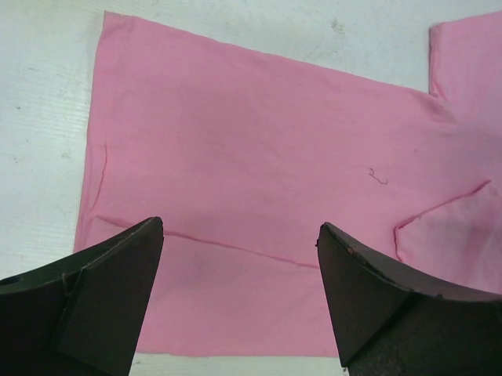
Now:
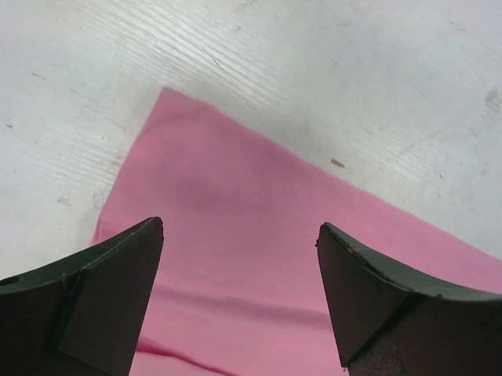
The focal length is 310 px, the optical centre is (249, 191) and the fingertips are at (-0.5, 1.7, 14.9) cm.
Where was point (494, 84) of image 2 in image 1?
[333, 16]
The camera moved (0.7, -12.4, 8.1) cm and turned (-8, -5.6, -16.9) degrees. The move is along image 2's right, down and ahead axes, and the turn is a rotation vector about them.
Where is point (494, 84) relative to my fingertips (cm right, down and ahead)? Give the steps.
Match in image 1: (333, 16)
Lens distortion: small
Without the rotation = (333, 16) rotated by (8, 5.6, 16.9) degrees = (437, -12)
Shift in y = -12 − 84 = -96 px
Pixels from centre = -12 − 191 = -203 px
Depth = (focal length × move down − pixels from centre × move ahead) ÷ shift = (310 × (-12.4) − (-203) × 8.1) ÷ (-96) = (-3844 − (-1644.3)) ÷ (-96) = -2199.7 ÷ (-96) = 22.9 cm
Right of the camera ≈ 18.4 cm
Down from the camera ≈ -8.1 cm
Offset = (right, down, depth) − fingertips = (18.4, -8.1, 22.9) − (-0.5, 1.7, 14.9) = (18.9, -9.8, 8.0) cm
Between the fingers? no
